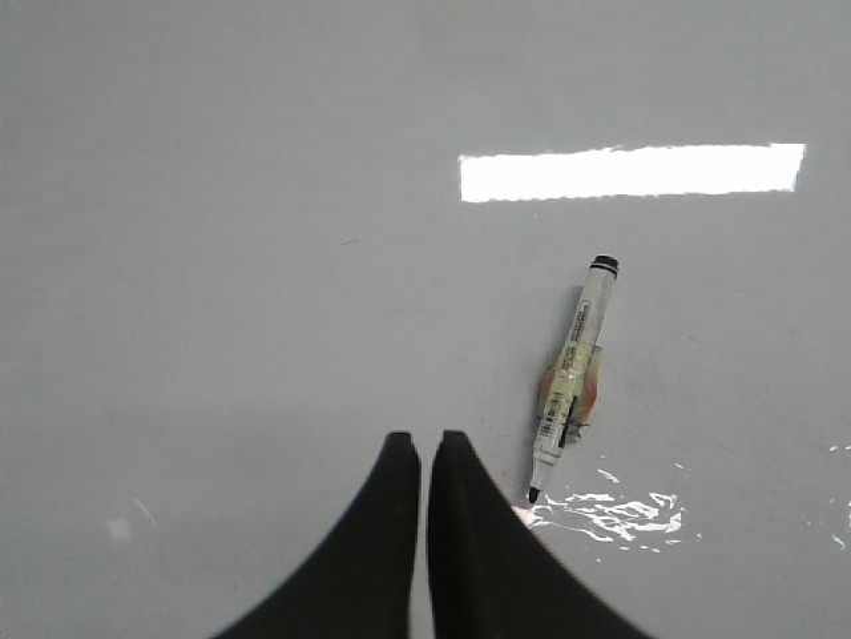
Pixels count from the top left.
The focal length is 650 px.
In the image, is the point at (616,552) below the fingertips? Yes.
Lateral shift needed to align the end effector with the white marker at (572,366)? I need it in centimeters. 8.0 cm to the right or so.
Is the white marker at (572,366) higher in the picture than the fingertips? Yes.
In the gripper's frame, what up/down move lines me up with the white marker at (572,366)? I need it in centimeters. You'd move 8.6 cm down.
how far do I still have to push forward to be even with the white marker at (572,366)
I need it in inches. It's 8.4 in.
